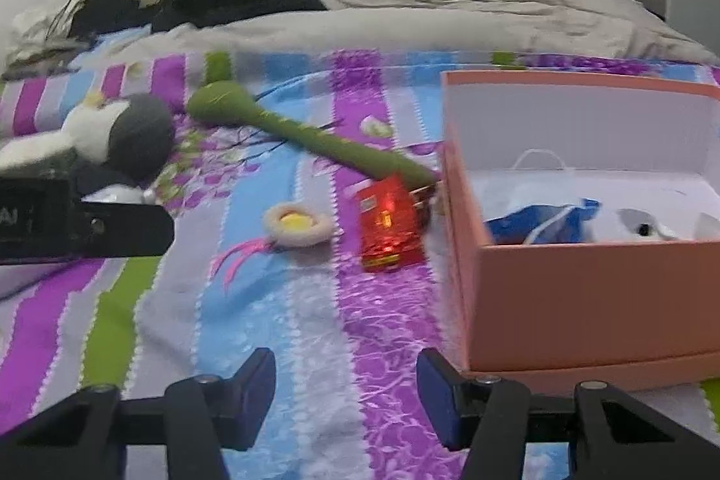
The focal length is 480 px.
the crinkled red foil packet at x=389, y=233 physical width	0.054 m
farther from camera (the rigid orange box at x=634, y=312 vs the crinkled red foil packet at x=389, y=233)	the crinkled red foil packet
